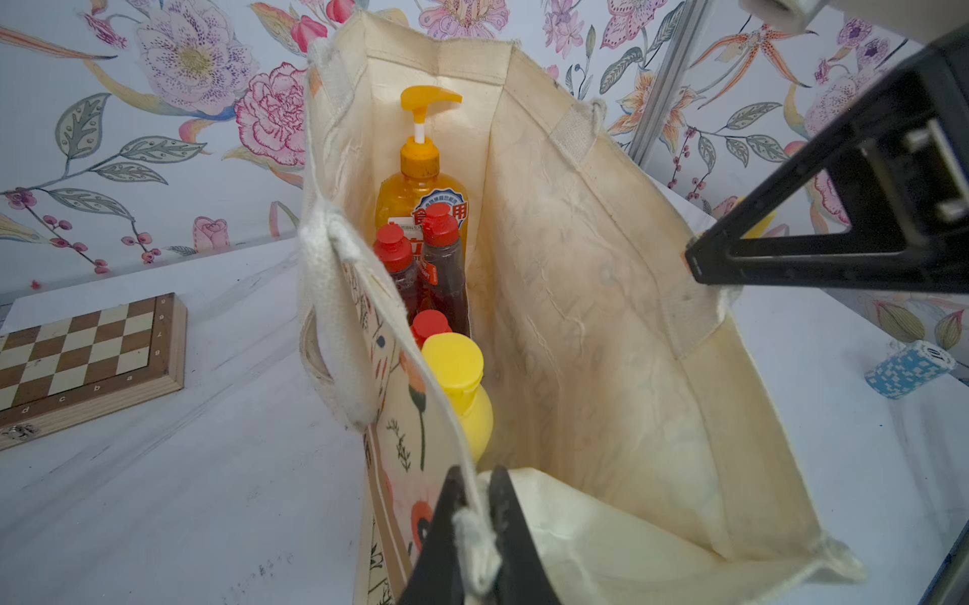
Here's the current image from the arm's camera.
Q1. How far laterally do the gripper fingers have to travel to be aligned with the yellow-capped bottle at <452, 354>?
A1. left 1cm

Q2. Estimate depth: the yellow-capped bottle at <452, 354>.
A2. 14cm

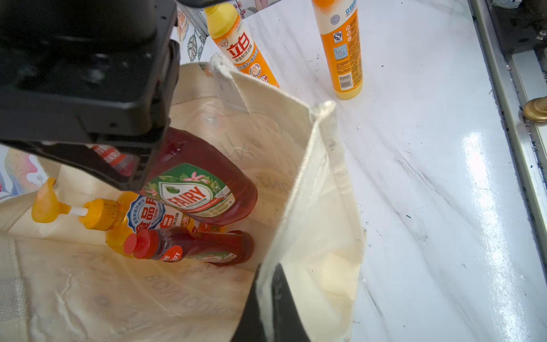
Q3. How far laterally do the gripper fingers have to travel to be aligned with the dark-red bottle at <169, 245>?
A3. left 12cm

Q4. Estimate depth: the dark-red bottle at <169, 245>.
A4. 23cm

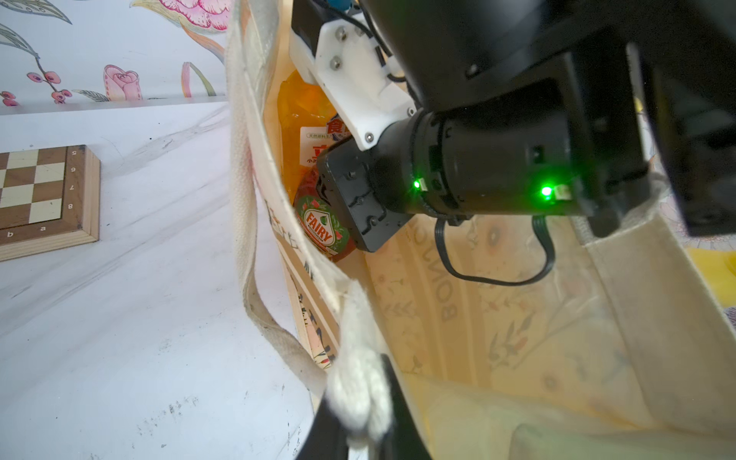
Q5. How far laterally do the gripper fingers have to travel to be aligned with the chessboard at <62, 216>?
A5. left 34cm

Q6. Estimate depth: the chessboard.
A6. 29cm

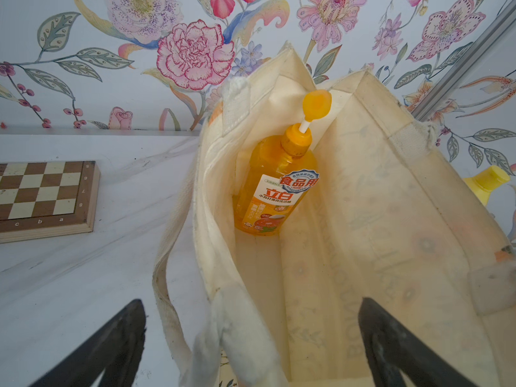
Q7. How far laterally do the gripper fingers have to travel to be aligned with the chessboard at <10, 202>?
A7. left 36cm

Q8. Estimate depth: the chessboard.
A8. 32cm

